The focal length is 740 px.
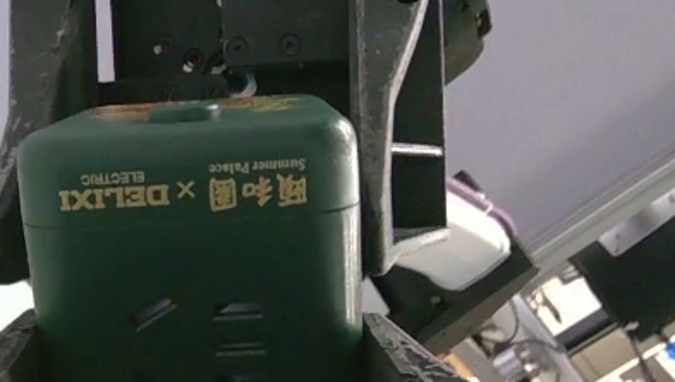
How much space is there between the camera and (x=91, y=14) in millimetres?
203

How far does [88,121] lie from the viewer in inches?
4.91

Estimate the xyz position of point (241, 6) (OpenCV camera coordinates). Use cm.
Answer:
(-2.8, -5.2, 21.2)

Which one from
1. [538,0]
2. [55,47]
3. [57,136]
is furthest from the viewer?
[538,0]

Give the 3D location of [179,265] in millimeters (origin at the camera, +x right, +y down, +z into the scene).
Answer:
(-26, 12, 119)

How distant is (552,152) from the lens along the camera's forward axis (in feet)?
2.751

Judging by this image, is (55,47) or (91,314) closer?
(91,314)

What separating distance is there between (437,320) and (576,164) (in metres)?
0.368

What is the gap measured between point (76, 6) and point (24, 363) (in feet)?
0.390

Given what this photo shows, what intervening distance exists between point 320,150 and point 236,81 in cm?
10.8

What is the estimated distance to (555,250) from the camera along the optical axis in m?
0.847

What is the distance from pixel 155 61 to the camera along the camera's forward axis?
225mm

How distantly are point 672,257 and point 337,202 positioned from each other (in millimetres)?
932

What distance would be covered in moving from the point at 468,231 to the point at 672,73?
0.445 metres

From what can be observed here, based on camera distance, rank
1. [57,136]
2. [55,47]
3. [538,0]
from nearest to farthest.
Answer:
[57,136] < [55,47] < [538,0]

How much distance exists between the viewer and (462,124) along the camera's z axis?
2.673ft

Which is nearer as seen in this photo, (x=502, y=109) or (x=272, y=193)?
(x=272, y=193)

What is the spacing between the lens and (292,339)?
0.123m

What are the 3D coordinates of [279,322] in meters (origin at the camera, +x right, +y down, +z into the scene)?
(-0.010, 0.022, 0.122)

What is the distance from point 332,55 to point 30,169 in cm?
11.4

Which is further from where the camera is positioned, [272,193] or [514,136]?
[514,136]

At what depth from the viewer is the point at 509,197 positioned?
0.850 metres

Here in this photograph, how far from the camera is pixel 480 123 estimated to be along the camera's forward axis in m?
0.817
